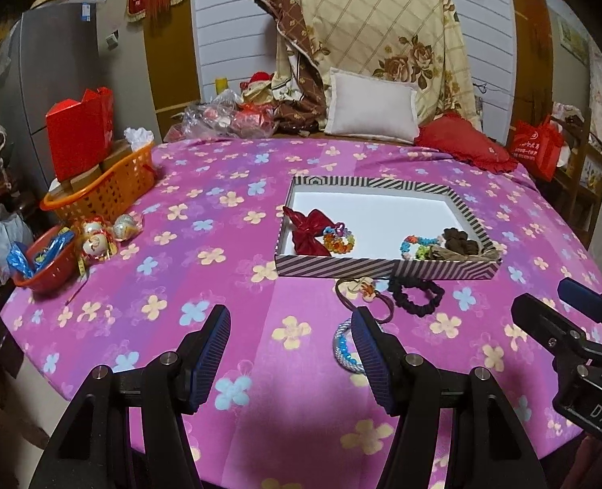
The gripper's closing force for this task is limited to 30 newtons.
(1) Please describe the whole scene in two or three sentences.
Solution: A bed with a pink and purple floral cover fills most of the view, with a striped tray holding hair accessories and further accessories lying in front of it. Orange and reddish containers stand at the left, while a white pillow and a red cushion or cloth rest at the back. Black gripper jaws extend into the foreground.
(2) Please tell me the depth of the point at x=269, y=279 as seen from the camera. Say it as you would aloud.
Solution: Twelve inches
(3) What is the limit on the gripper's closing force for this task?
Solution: 30 newtons
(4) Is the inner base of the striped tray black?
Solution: No, it is white.
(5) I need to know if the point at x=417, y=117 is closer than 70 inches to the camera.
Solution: Yes
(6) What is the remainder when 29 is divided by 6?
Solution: Five
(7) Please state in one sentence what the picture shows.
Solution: The picture shows a bed with a floral cover, on which a striped tray of hair accessories lies in front of black gripper jaws.
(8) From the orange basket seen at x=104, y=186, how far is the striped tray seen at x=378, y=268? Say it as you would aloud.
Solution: Twenty-one inches
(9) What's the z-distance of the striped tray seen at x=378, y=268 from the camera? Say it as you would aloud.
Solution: Eleven inches
